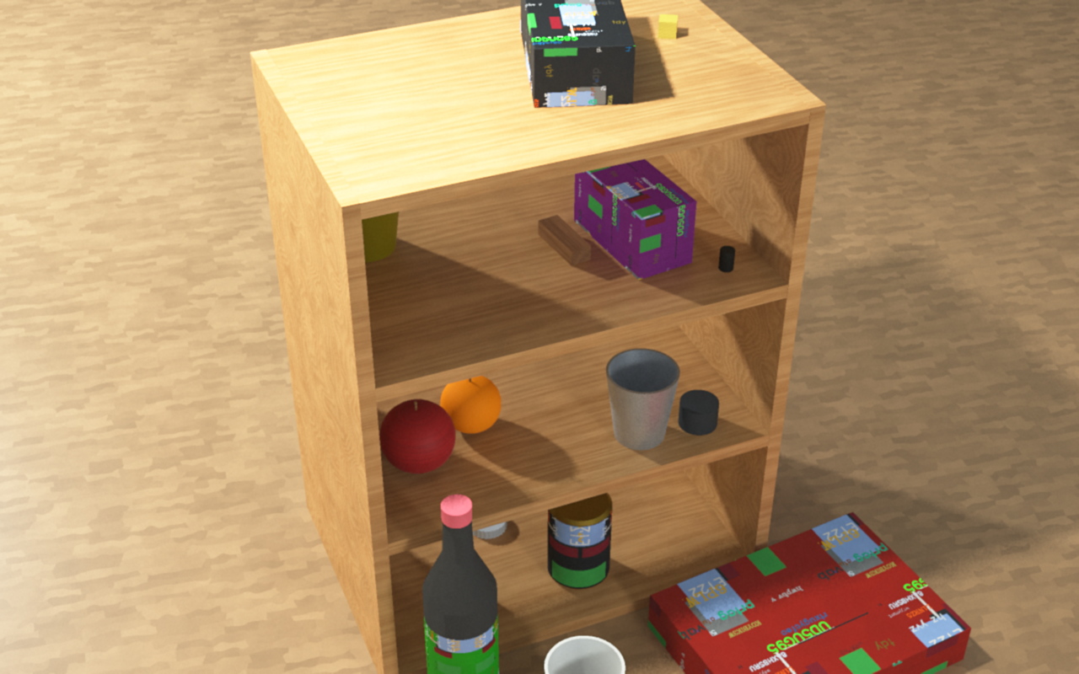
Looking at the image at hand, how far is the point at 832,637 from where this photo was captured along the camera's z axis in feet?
5.314

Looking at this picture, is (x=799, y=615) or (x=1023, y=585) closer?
(x=799, y=615)

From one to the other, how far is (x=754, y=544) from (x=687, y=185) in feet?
1.416

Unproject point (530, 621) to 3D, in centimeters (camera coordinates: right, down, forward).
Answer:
(-1.0, 32.5, 168.6)

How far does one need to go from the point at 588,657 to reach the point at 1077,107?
1681 mm

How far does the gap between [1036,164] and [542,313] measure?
1.402 m

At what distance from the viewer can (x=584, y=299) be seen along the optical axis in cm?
149.4

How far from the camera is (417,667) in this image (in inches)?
64.21

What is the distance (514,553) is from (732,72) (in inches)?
25.58

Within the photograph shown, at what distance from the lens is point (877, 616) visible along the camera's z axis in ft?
5.395

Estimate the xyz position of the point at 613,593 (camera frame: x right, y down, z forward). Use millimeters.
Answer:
(86, 300, 1721)

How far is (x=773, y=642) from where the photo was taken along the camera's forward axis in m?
1.613

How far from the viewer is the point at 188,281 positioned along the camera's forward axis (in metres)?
2.257

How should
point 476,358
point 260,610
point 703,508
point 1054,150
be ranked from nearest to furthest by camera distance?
point 476,358 → point 260,610 → point 703,508 → point 1054,150

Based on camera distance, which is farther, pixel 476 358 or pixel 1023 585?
pixel 1023 585

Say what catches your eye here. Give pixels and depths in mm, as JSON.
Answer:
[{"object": "block", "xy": [564, 240], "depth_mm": 1549}]

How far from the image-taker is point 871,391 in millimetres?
2049

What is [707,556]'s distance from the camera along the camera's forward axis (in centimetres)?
177.0
